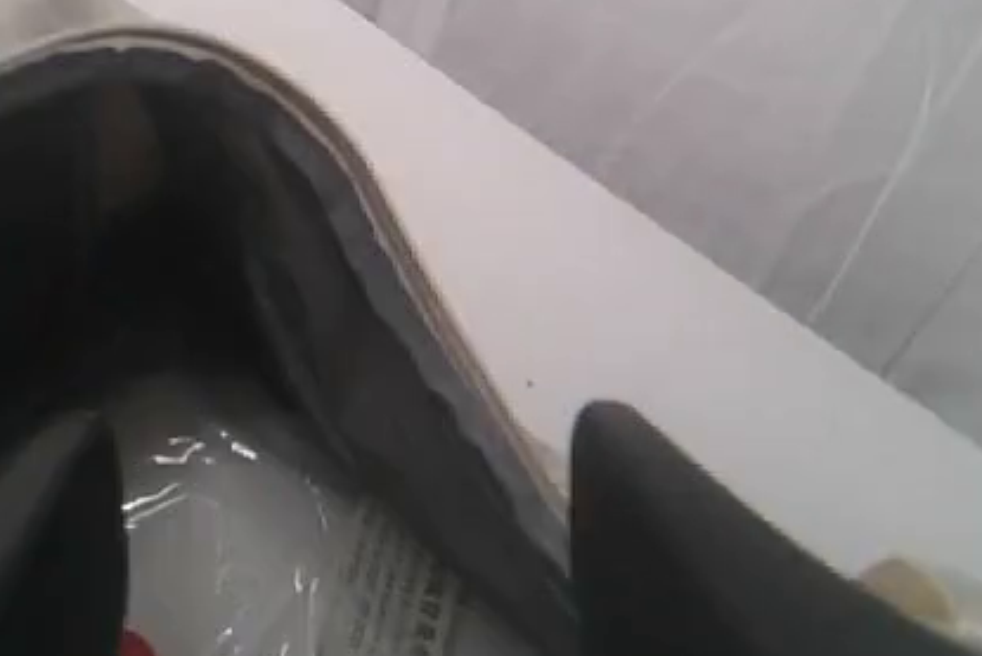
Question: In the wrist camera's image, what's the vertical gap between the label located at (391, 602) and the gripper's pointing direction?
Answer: Should be 135 mm down.

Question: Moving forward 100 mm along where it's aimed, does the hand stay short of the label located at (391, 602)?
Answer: yes

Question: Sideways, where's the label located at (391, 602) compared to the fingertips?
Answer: Close to 17 mm right.

